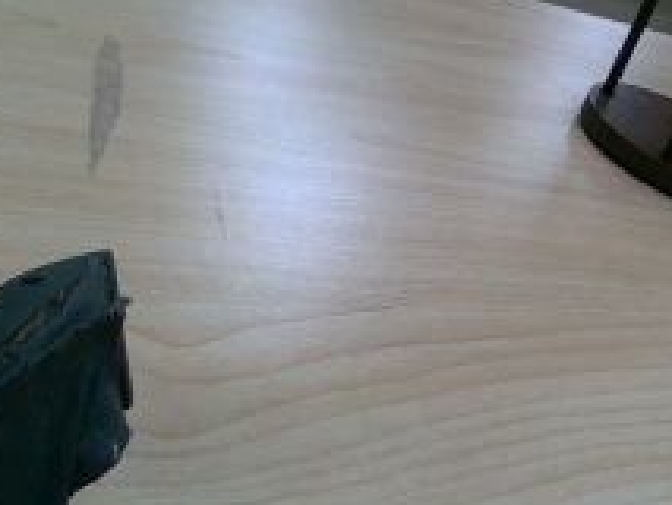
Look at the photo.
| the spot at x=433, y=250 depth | 22.0 cm |
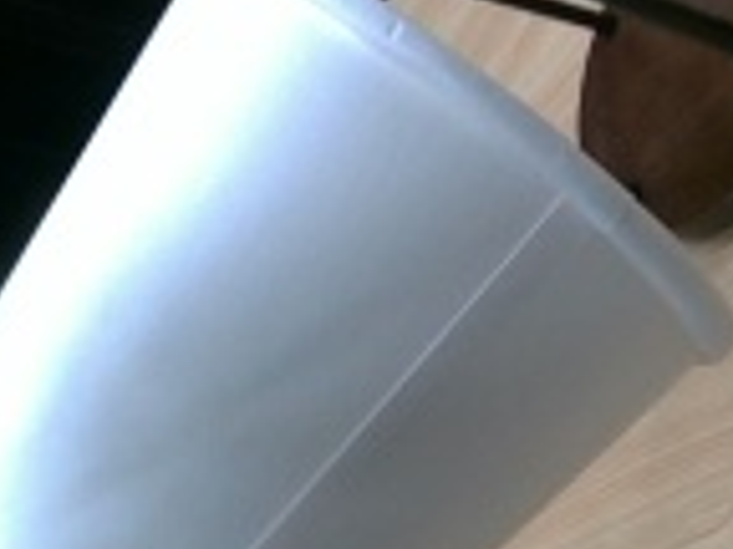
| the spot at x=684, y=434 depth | 30.3 cm |
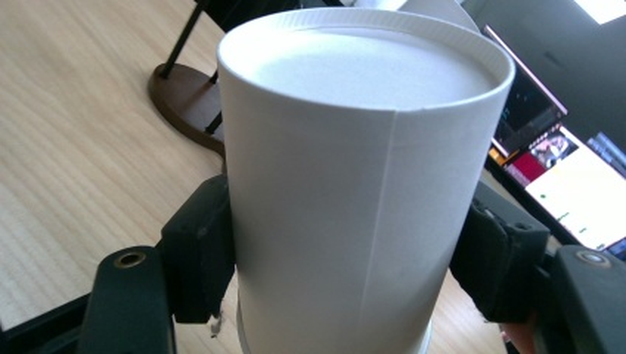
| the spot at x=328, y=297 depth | 6.7 cm |
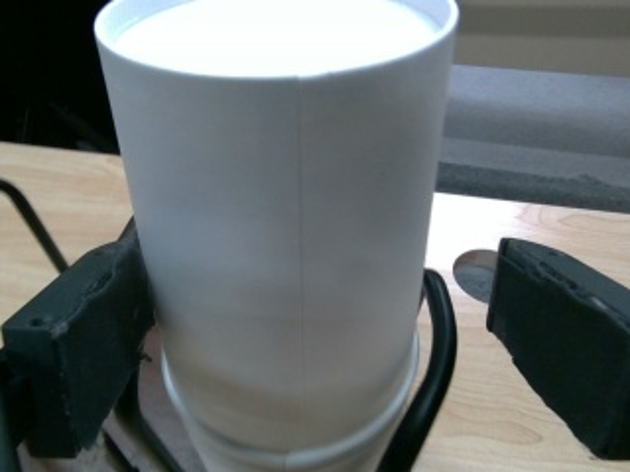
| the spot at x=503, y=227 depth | 33.1 cm |
